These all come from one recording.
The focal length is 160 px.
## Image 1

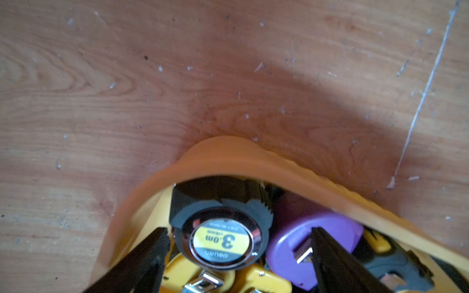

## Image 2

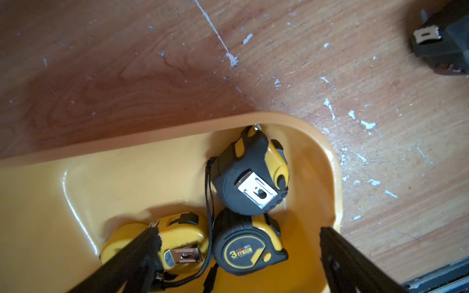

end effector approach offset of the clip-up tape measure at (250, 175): 4 cm
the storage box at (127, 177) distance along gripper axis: 7 cm
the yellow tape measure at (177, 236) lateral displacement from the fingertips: left 5 cm
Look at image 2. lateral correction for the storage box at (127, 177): left
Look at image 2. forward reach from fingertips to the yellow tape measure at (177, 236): 4 cm
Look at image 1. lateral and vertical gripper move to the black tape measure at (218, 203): left 1 cm / up 2 cm
